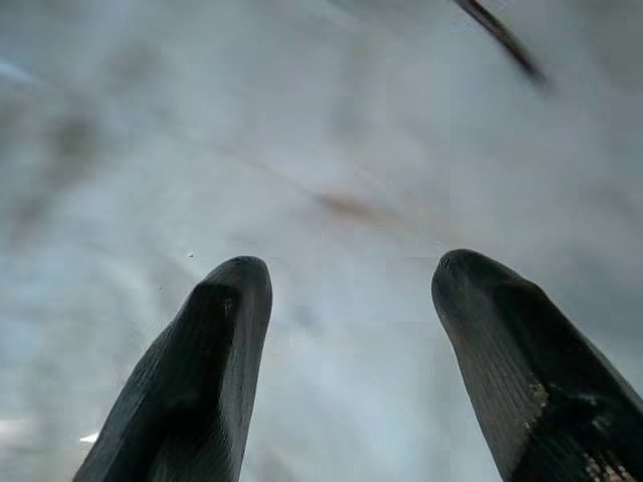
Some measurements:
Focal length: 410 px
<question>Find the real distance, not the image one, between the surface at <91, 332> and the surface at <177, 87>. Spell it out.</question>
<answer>fifty-eight centimetres</answer>
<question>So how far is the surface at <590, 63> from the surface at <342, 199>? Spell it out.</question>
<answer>fifty-eight centimetres</answer>
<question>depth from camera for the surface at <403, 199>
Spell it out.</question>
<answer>eighty-four centimetres</answer>
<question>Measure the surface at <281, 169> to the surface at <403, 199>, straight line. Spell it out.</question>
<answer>twenty-seven centimetres</answer>
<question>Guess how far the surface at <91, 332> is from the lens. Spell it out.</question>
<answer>eighty-eight centimetres</answer>
